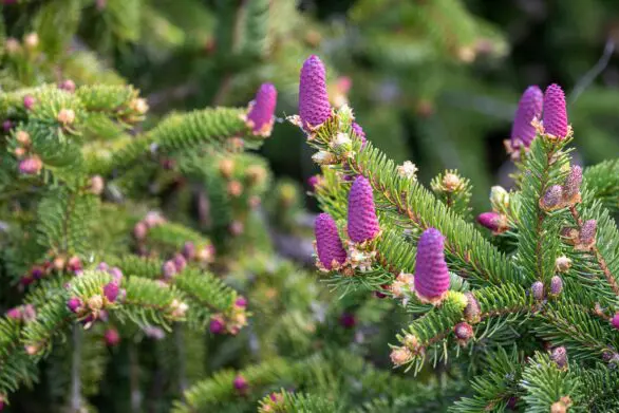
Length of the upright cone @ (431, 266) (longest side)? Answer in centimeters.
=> Around 3.9cm.
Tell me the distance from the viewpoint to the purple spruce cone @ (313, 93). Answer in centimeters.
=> Around 67.7cm.
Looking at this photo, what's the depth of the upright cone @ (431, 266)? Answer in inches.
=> Around 25.1in.
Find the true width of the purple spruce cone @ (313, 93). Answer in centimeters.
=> Around 1.6cm.
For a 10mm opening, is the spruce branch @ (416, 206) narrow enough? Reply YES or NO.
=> NO.
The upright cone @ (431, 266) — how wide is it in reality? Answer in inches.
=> Around 0.7in.
